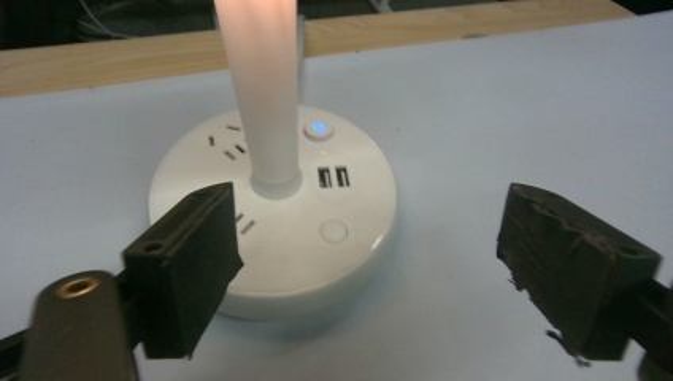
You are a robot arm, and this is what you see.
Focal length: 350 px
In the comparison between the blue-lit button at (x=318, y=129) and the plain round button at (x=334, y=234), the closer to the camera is the plain round button.
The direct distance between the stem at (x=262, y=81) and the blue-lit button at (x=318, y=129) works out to 7.7 centimeters.
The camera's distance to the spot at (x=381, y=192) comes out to 16.7 centimeters.
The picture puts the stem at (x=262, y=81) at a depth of 11.1 centimeters.
